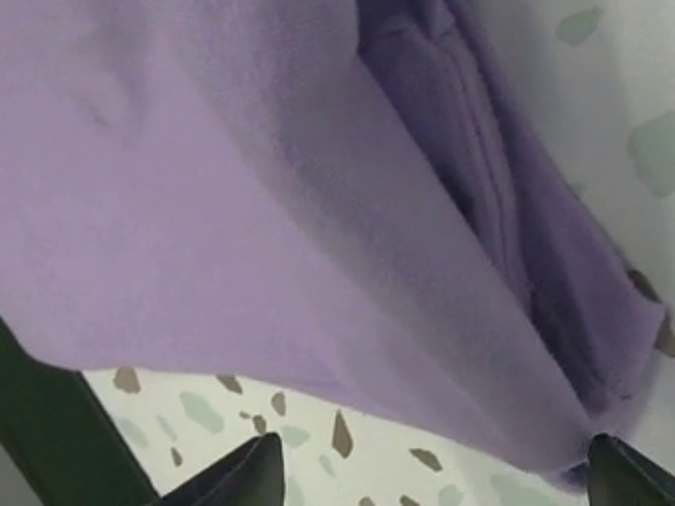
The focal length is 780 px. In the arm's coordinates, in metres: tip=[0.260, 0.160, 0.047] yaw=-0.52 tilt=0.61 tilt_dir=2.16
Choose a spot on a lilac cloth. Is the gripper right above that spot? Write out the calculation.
Lilac cloth: pixel (110, 72)
Where the gripper would land: (460, 426)
Offset right in the image ≈ -0.085 m
Offset up in the image ≈ 0.057 m
Image right, in the arm's axes = (cos(yaw), sin(yaw)) = (cos(-0.52), sin(-0.52)) = (0.868, -0.497)
Image up, in the arm's axes = (-sin(yaw), cos(yaw)) = (0.497, 0.868)
Move = offset right × image right + offset up × image up = -0.085 × (0.868, -0.497) + 0.057 × (0.497, 0.868) = (-0.045, 0.092) m
Target = tip + move = (0.260, 0.160) + (-0.045, 0.092) = (0.215, 0.252) m
Distance to move = √((-0.045)² + 0.092²) = 0.102 m
Lined up (within 0.02 m)? 0.102 ≥ 0.02, so no
